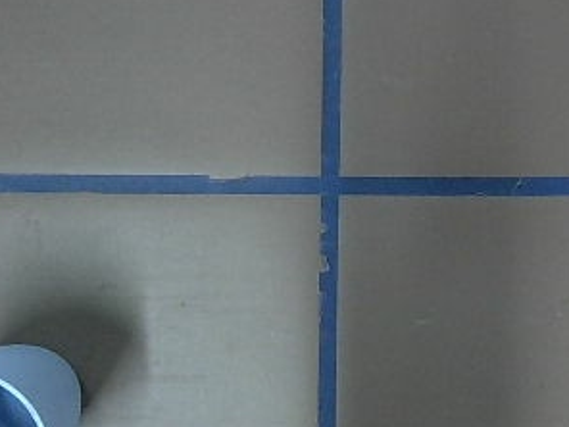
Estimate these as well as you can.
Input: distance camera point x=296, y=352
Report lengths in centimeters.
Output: 48.2 cm
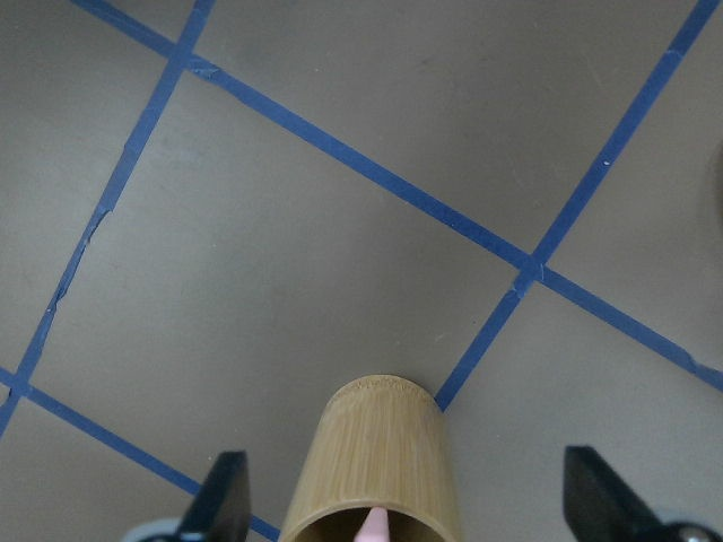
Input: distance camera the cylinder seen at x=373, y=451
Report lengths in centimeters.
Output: 23.7 cm
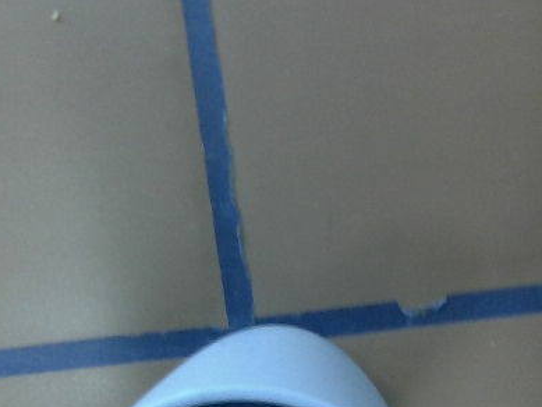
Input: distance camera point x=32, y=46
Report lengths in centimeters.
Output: 22.3 cm
